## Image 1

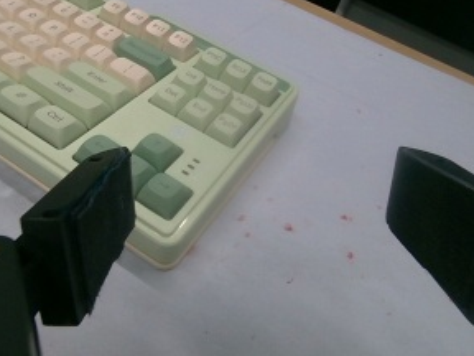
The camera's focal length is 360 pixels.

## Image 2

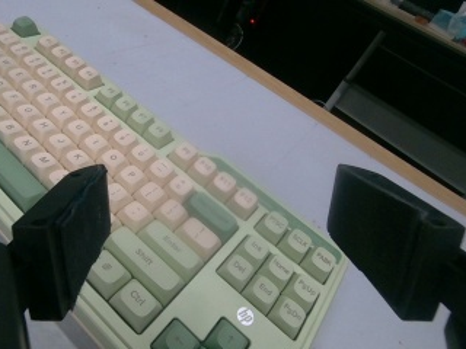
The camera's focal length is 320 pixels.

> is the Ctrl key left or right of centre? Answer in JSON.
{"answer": "left"}
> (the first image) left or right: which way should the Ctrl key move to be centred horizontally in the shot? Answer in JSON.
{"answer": "right"}
